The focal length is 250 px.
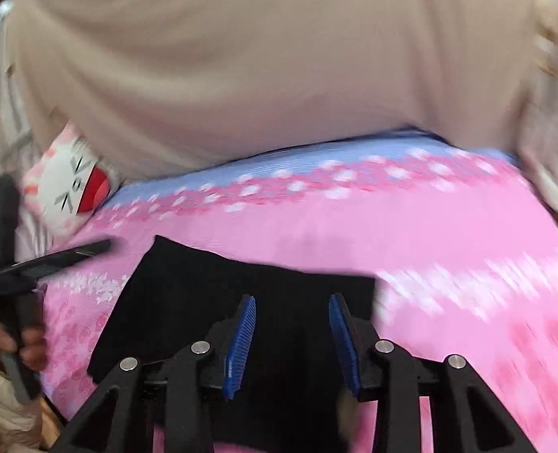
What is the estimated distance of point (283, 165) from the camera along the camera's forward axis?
1.766 ft

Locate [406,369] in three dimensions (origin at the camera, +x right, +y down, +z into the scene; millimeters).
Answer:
(40, 45, 63)

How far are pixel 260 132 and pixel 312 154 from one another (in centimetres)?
12.4

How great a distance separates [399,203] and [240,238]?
0.268 m

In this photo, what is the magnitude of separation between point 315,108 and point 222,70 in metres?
0.201

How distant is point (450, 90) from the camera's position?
0.336 meters

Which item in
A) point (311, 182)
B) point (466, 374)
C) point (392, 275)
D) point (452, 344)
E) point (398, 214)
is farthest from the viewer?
point (311, 182)

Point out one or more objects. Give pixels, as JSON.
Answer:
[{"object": "white pillow", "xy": [72, 186]}]

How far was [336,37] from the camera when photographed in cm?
33.0

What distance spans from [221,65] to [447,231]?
0.490m

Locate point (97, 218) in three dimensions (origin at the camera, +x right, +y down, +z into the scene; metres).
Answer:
(-0.616, -0.037, 0.688)

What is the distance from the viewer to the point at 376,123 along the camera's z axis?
1.512ft

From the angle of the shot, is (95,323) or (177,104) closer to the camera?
(95,323)

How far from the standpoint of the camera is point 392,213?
1.183ft

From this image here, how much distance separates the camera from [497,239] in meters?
0.247

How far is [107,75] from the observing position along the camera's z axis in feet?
1.373

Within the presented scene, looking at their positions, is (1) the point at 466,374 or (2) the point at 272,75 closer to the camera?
(1) the point at 466,374

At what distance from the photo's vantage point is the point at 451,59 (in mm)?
289
